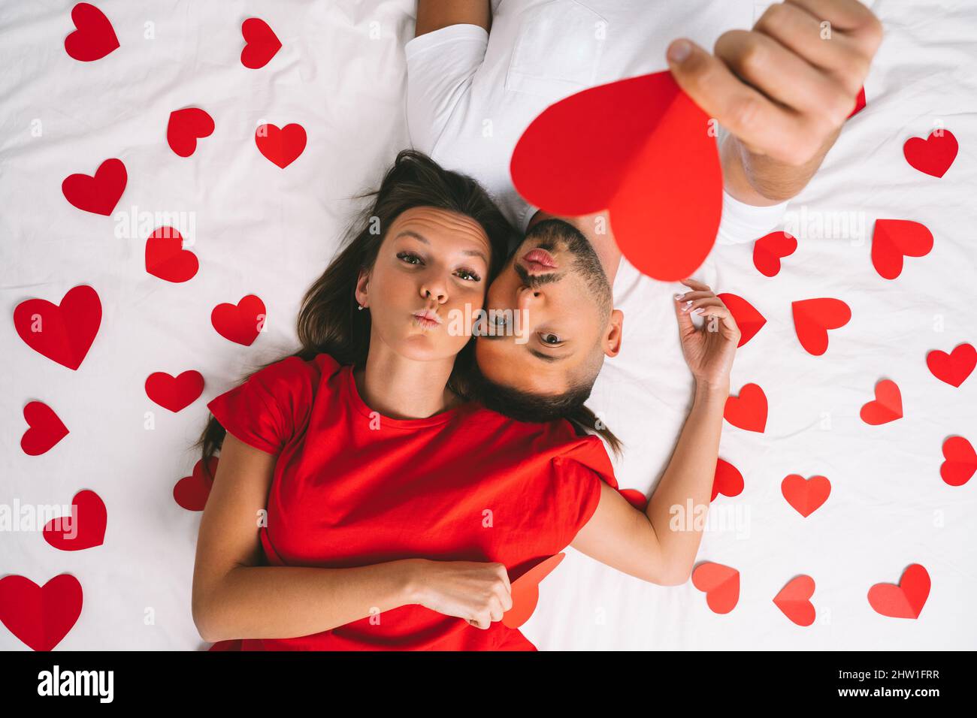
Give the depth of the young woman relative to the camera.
roughly 973 millimeters
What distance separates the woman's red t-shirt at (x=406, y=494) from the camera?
roughly 947 millimeters
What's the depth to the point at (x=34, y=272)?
roughly 1022 millimeters
